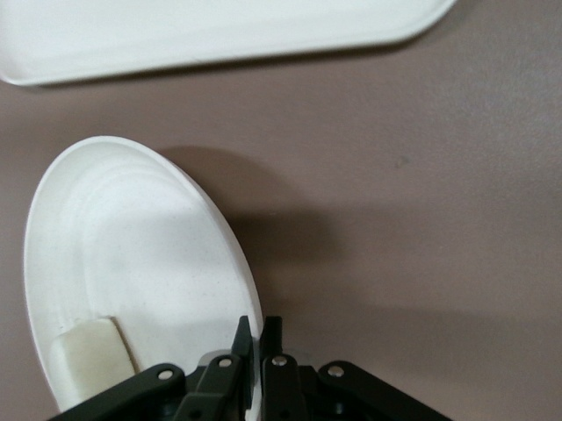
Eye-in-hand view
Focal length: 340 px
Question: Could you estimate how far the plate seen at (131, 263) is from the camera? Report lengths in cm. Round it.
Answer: 20 cm

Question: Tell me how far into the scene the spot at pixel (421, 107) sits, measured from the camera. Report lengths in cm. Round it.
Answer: 16 cm

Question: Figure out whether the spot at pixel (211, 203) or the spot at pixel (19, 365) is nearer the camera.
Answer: The spot at pixel (211, 203)

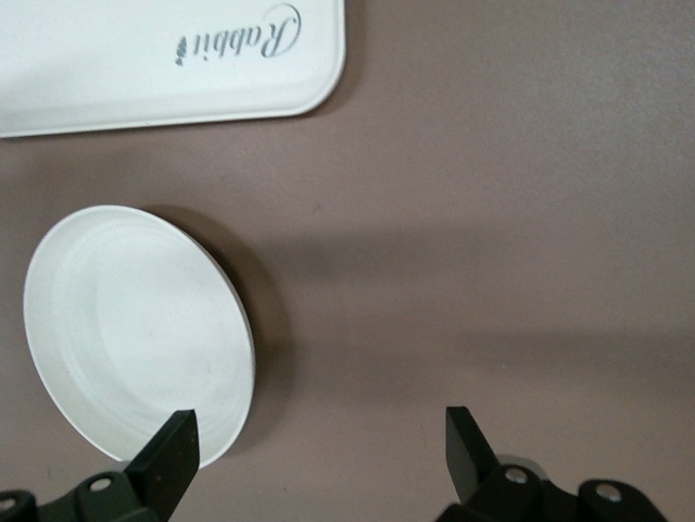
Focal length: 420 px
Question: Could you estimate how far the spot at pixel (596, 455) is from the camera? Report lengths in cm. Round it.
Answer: 23 cm

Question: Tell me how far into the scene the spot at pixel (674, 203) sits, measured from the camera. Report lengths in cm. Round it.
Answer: 20 cm

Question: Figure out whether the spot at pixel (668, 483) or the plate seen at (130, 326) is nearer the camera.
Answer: The spot at pixel (668, 483)

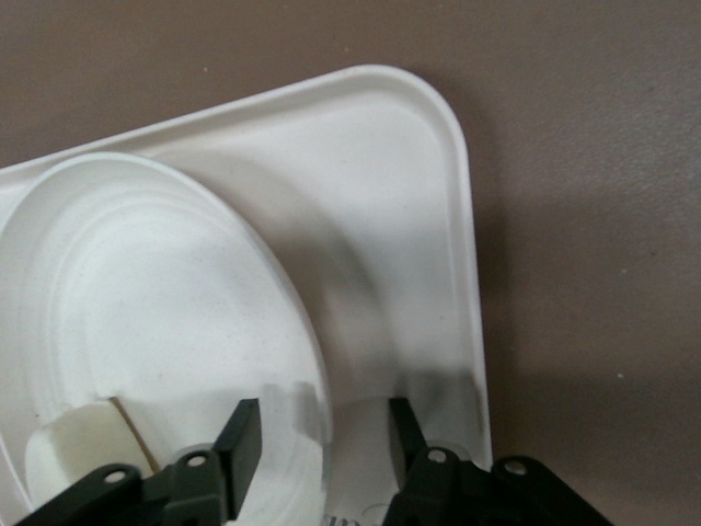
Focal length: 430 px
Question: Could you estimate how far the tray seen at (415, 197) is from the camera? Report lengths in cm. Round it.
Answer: 14 cm

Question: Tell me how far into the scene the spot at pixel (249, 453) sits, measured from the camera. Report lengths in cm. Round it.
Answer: 14 cm

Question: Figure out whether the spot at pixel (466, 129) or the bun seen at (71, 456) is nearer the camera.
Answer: The spot at pixel (466, 129)

